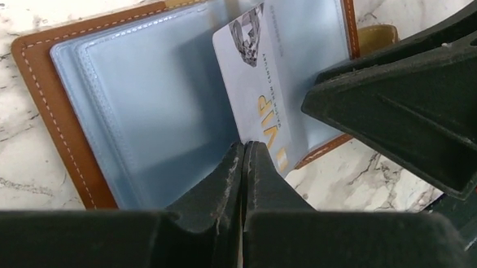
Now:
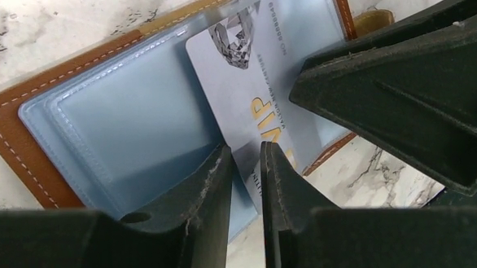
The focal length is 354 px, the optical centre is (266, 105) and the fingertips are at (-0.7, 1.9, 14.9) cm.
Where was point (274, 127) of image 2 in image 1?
[272, 125]
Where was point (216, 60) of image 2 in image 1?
[235, 57]
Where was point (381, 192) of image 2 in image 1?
[381, 191]
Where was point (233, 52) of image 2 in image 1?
[246, 49]
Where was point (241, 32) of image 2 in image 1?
[251, 30]
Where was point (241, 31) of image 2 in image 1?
[251, 29]
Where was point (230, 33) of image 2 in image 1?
[244, 31]
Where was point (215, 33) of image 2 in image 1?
[233, 29]
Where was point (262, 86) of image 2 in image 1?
[265, 85]
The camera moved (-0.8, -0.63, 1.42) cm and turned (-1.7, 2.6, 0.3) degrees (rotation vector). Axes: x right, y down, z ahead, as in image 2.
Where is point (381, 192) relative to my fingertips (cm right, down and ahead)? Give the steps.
Same point in image 1: (381, 191)
Lens distortion: small
Corrected for the turn = (381, 191) rotated by (1.7, -2.6, -0.3) degrees = (363, 178)
Disparity in x = 363 − 381 = -18 px
Pixels from centre = 363 − 266 = 97 px
Depth = (focal length × move right − pixels from centre × move ahead) / disparity = (354 × (-0.8) − 97 × 1.42) / (-18) = (-283.2 − 137.74) / (-18) = -420.94 / (-18) = 23.4 cm
Right of the camera = (x − centre x) × depth / focal length = (381 − 266) × 23.4 / 354 = 7.6 cm
Down from the camera = (y − centre y) × depth / focal length = (192 − 105) × 23.4 / 354 = 5.8 cm
From the fingertips = (right, down, depth) − fingertips = (7.6, 5.8, 23.4) − (-0.7, 1.9, 14.9) = (8.3, 3.9, 8.5) cm
Between the fingers? no
